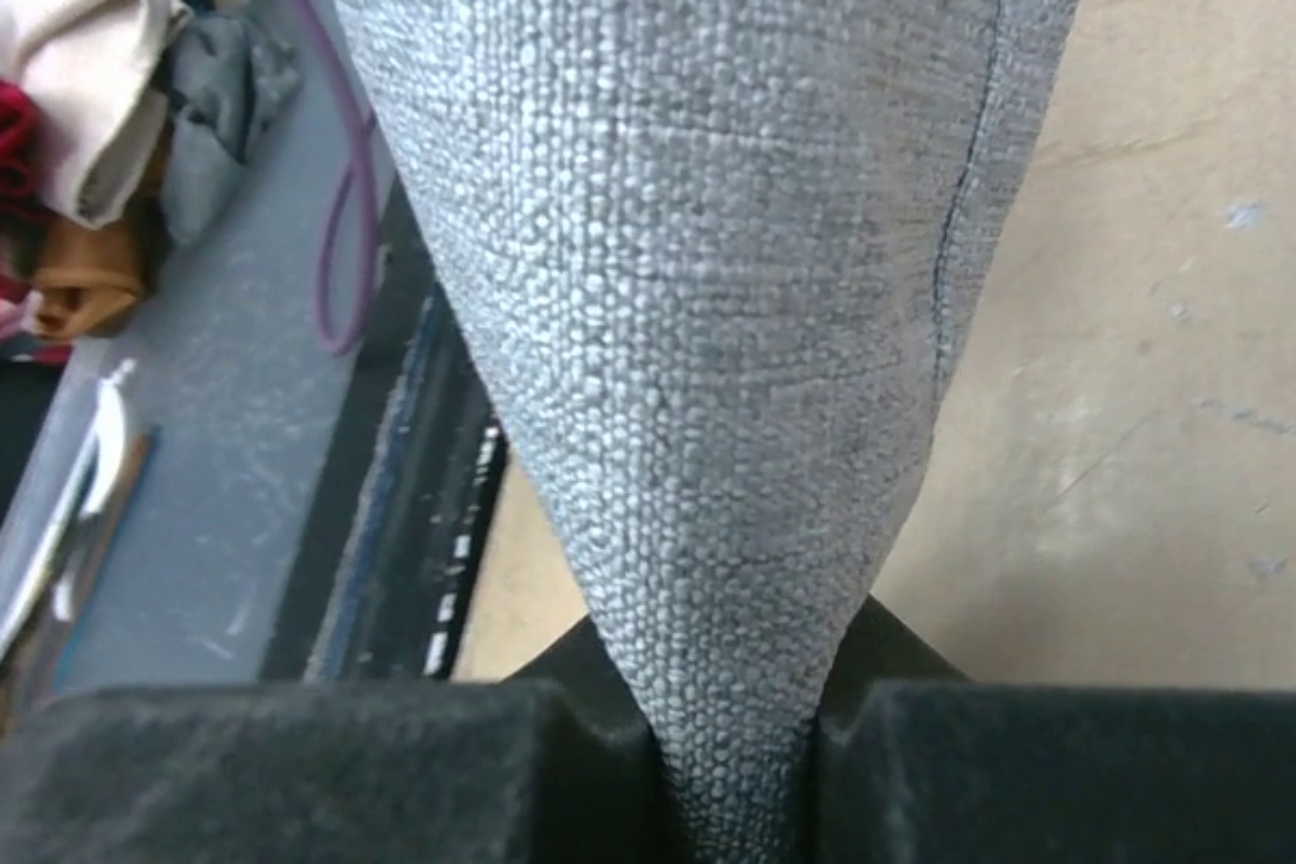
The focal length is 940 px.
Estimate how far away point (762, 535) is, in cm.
7.2
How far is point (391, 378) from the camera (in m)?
0.375
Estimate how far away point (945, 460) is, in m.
0.209
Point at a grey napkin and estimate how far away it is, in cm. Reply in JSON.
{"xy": [229, 63], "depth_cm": 55.8}
